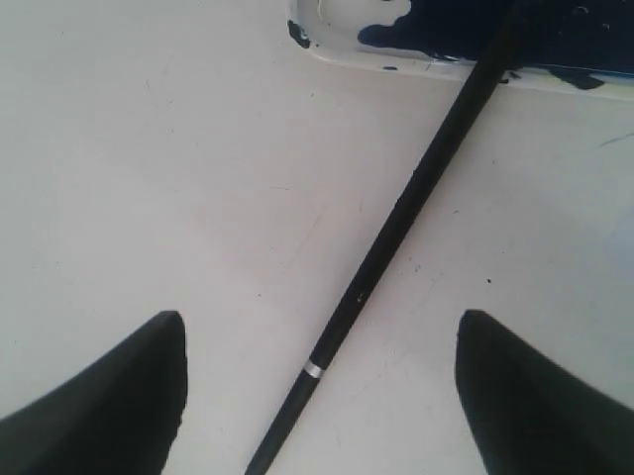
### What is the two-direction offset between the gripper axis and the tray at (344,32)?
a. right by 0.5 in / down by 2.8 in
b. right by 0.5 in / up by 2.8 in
b

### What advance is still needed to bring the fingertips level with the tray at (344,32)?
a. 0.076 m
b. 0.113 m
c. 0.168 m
c

